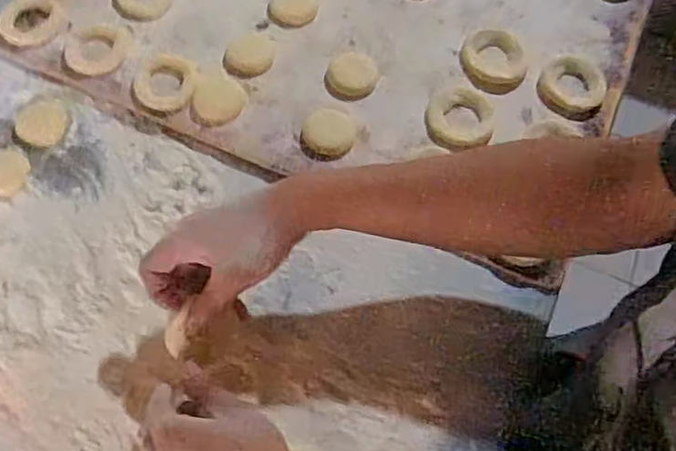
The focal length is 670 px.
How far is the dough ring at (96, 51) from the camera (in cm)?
66.0
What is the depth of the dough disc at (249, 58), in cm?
66.4
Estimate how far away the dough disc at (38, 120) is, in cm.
63.1
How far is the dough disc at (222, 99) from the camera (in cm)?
63.9
